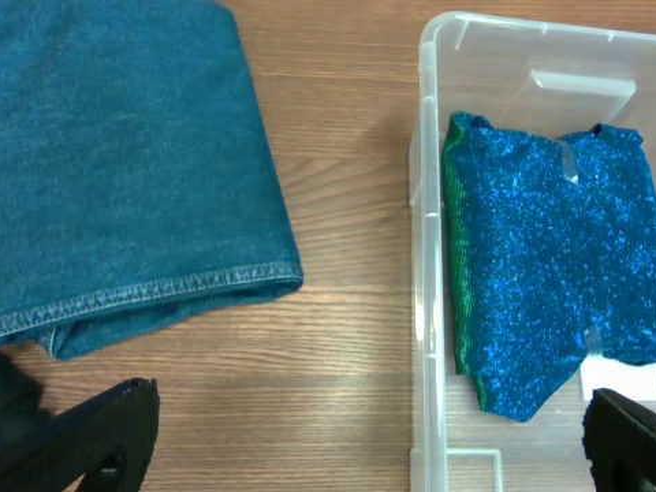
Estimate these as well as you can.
Relative to where the hand is now, is the blue cloth @ (101, 130) left or right?
Left
vertical gripper-frame offset to the blue cloth @ (101, 130)?
Up: 0.5 cm
Along the viewing direction, how far away is the blue cloth @ (101, 130)?
33.4 cm
